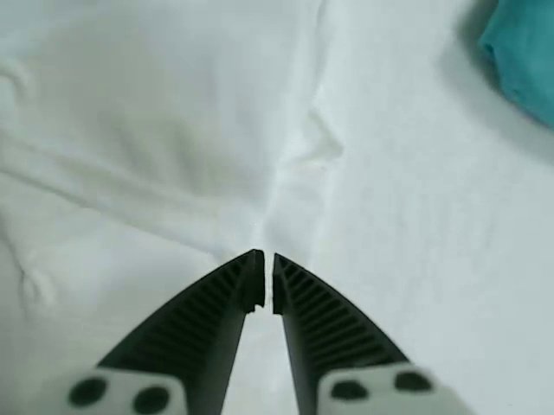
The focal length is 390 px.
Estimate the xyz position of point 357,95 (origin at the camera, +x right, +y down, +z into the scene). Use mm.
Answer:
(36, -45, 168)

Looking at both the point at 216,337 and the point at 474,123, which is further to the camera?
the point at 474,123

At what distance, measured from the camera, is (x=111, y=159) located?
164 millimetres

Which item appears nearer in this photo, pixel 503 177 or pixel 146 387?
pixel 146 387

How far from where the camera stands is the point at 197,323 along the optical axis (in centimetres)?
9.7

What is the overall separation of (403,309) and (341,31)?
12.6 centimetres

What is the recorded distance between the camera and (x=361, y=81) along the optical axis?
0.167 meters

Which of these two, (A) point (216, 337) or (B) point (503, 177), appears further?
(B) point (503, 177)

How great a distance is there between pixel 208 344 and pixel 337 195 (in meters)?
0.100

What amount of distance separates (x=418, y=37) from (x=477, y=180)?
6.8cm

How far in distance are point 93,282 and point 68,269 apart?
1.1 centimetres

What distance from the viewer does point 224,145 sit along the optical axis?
16.6cm

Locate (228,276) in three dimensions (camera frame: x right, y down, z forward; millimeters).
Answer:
(-13, 22, 119)

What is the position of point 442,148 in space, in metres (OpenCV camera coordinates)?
(0.075, -0.024, 0.174)

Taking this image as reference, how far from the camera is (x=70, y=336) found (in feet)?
0.567

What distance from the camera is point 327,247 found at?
17.6cm

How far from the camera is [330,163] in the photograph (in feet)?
0.560

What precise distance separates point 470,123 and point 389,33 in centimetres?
5.3

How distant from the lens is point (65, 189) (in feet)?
0.539

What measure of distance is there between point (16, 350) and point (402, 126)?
195 mm

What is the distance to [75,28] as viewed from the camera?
0.512ft
